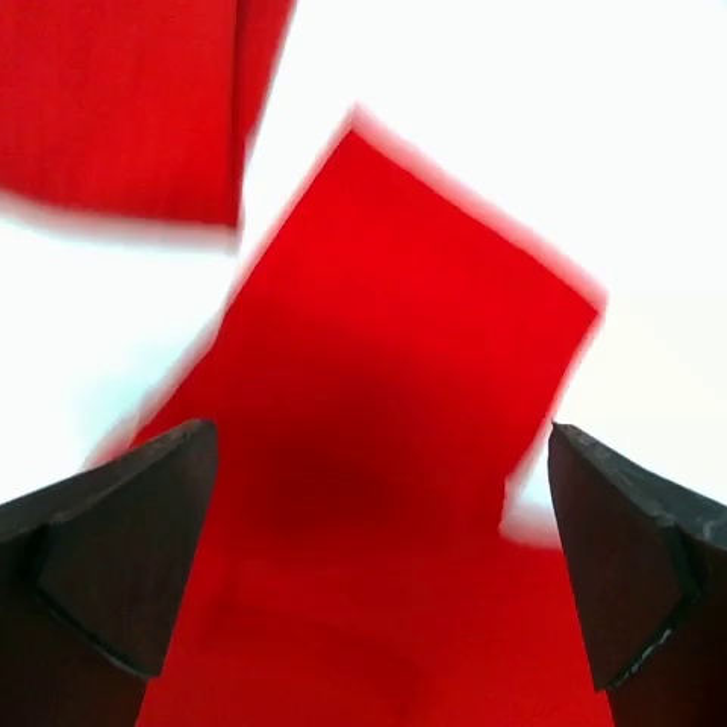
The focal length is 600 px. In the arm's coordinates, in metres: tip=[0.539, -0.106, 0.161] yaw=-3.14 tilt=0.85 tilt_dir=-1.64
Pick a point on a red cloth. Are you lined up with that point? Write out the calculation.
Red cloth: at (114, 106)
Where the gripper would land if lowered straight down: (367, 392)
Error right in the image ≈ -0.113 m
Error up in the image ≈ 0.128 m
Image right, in the arm's axes = (cos(yaw), sin(yaw)) = (cos(-3.14), sin(-3.14)) = (-1.000, -0.002)
Image up, in the arm's axes = (-sin(yaw), cos(yaw)) = (0.002, -1.000)
Move = error right × image right + error up × image up = -0.113 × (-1.000, -0.002) + 0.128 × (0.002, -1.000) = (0.113, -0.128) m
Goal = tip + move = (0.539, -0.106) + (0.113, -0.128) = (0.652, -0.234) m
Distance to move = √(0.113² + (-0.128)²) = 0.171 m
Lined up (within 0.02 m)? 0.171 ≥ 0.02, so no
